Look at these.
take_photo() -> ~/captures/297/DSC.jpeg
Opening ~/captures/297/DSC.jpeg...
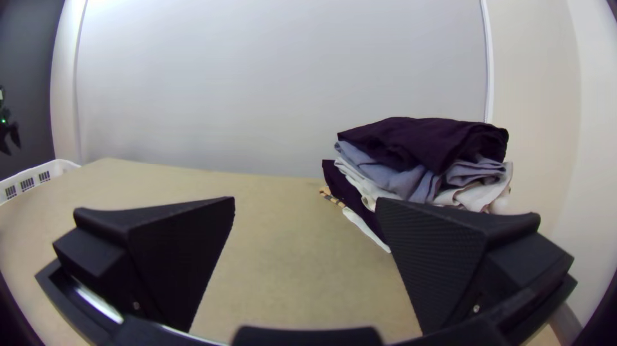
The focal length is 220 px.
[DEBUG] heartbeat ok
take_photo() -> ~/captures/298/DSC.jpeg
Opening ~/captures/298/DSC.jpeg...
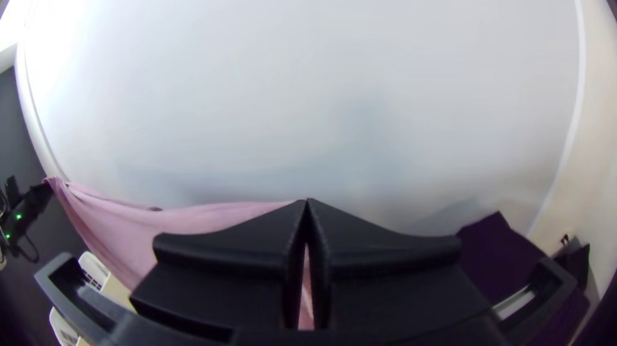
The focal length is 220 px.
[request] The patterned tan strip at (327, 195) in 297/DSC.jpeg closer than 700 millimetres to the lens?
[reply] Yep
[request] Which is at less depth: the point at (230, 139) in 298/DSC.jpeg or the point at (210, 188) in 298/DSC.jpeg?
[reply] The point at (230, 139) in 298/DSC.jpeg is in front.
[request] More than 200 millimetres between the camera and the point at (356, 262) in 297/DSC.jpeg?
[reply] Yep
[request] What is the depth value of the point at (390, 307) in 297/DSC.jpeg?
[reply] Approximately 178 millimetres.
